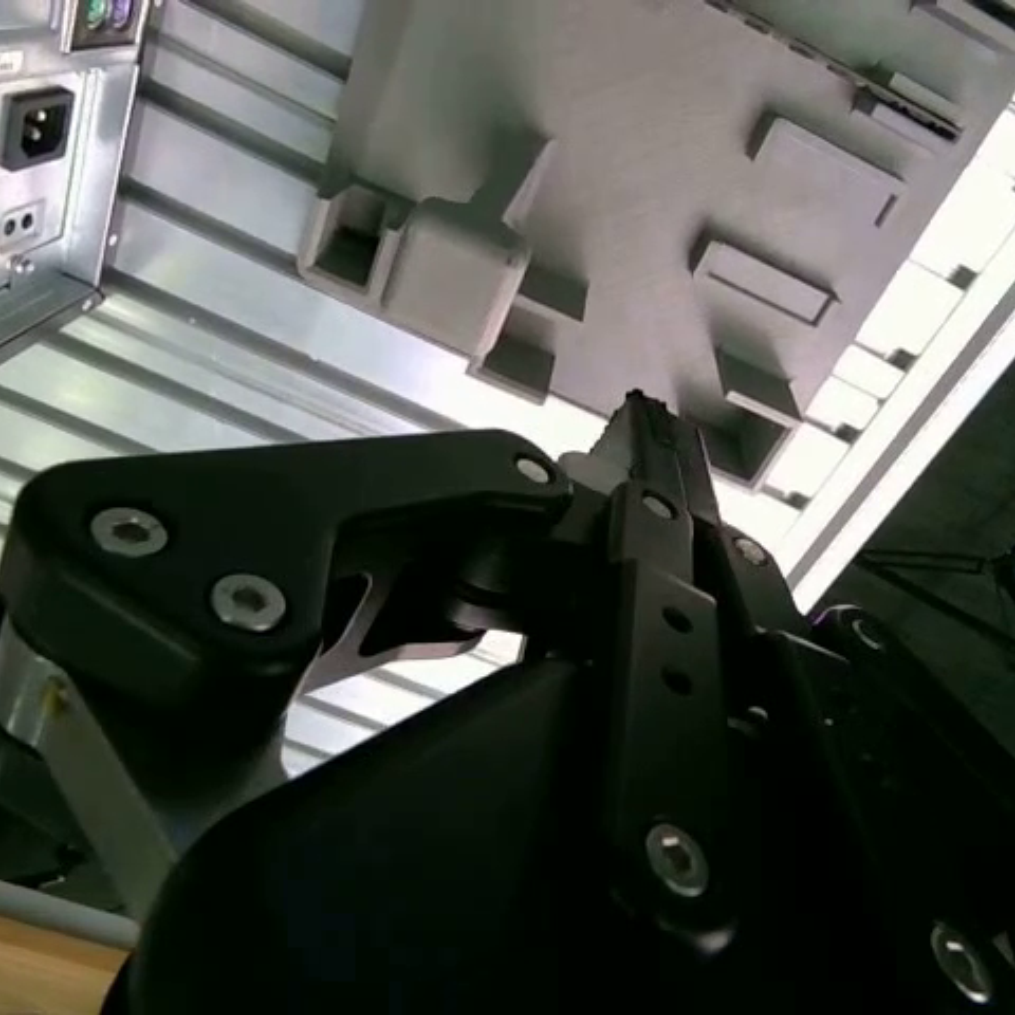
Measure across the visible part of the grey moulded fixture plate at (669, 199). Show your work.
Actual size ≈ 21.7 cm
Edges: (360, 34), (913, 246)
Apparent size = √((913 - 360)² + (246 - 34)²) = 592 px
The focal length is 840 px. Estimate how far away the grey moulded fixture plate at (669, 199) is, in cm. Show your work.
Distance = focal length · actual size / apparent size = 840 · 21.7 / 592 = 30.8 cm
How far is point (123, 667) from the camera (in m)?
0.071
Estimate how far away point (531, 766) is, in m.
0.075
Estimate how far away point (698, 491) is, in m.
0.139
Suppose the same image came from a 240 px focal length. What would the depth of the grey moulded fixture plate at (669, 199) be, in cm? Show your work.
Distance = focal length · actual size / apparent size = 240 · 21.7 / 592 = 8.8 cm
